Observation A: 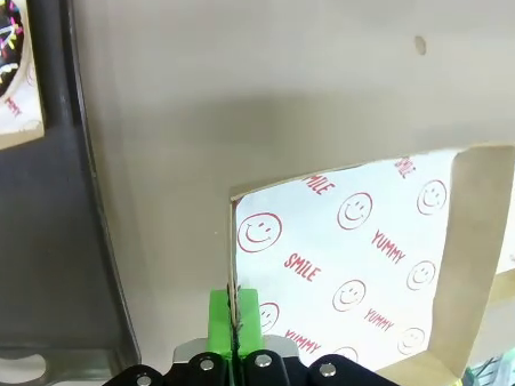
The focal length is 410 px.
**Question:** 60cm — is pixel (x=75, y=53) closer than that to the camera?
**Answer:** Yes.

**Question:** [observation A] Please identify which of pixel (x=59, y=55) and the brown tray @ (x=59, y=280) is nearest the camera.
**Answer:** Between pixel (x=59, y=55) and the brown tray @ (x=59, y=280), the one closer to the camera is pixel (x=59, y=55).

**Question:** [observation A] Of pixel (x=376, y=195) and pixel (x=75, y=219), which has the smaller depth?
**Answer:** The nearer to the camera, of pixel (x=376, y=195) and pixel (x=75, y=219), is pixel (x=376, y=195).

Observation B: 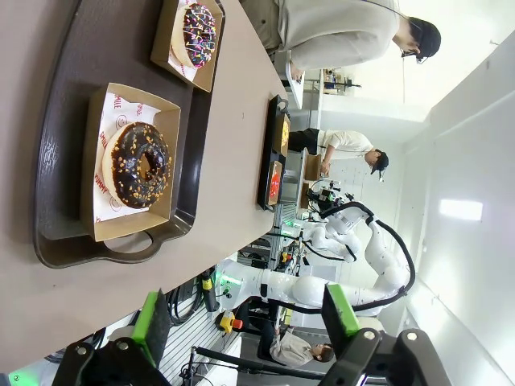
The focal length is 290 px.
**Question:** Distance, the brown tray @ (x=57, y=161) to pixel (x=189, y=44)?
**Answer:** Between the brown tray @ (x=57, y=161) and pixel (x=189, y=44), the distance is 22.1cm.

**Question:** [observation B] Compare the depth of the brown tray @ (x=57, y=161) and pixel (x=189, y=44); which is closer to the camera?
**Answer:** From the camera's viewpoint, the closer of the brown tray @ (x=57, y=161) and pixel (x=189, y=44) is the brown tray @ (x=57, y=161).

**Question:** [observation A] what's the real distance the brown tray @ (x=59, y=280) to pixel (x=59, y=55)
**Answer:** Measured in 3D, the distance from the brown tray @ (x=59, y=280) to pixel (x=59, y=55) is 18.2cm.

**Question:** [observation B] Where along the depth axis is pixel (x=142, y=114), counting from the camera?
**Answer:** The z-distance from the camera to pixel (x=142, y=114) is 31.4cm.

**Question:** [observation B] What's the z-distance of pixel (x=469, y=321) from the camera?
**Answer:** From the lens, pixel (x=469, y=321) is about 195.4cm away.

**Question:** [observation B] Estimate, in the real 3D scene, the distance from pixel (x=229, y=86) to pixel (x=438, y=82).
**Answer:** The actual distance between pixel (x=229, y=86) and pixel (x=438, y=82) is close to 408.5cm.

